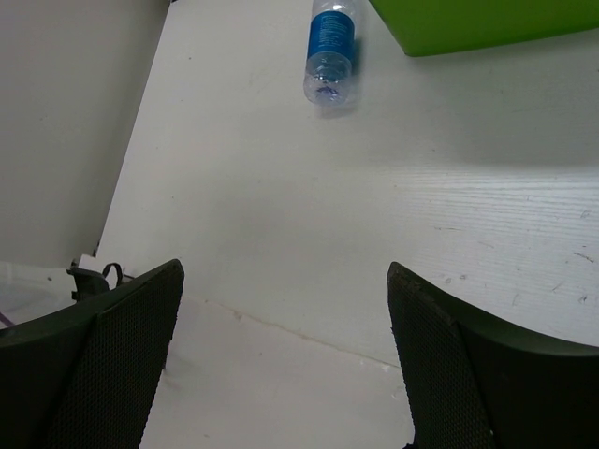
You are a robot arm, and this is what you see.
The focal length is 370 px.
> Distance of the bottle at (330, 51) from the gripper fingertips? Reply in plain English.
About 418mm straight-line.
